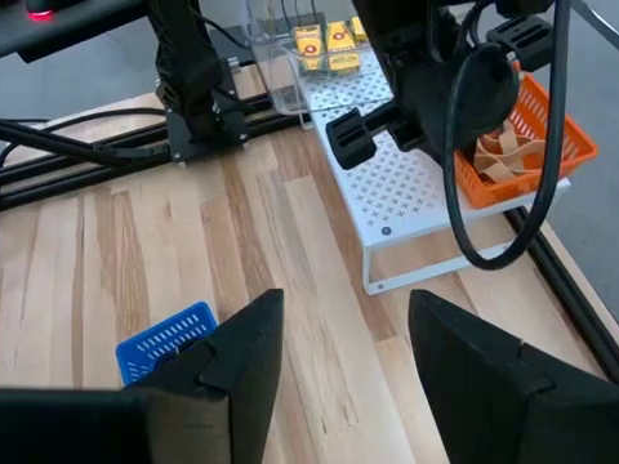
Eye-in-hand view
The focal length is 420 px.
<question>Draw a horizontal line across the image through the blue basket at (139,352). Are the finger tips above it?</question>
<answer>Yes</answer>
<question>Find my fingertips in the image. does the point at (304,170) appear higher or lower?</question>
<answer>Higher</answer>
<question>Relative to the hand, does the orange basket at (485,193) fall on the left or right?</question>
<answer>Right</answer>
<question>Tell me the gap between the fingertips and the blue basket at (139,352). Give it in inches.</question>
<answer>17.3 in</answer>
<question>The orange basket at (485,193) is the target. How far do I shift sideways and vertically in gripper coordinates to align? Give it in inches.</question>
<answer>Right: 6.0 in / down: 1.7 in</answer>
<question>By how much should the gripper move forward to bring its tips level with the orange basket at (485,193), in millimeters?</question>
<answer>280 mm</answer>
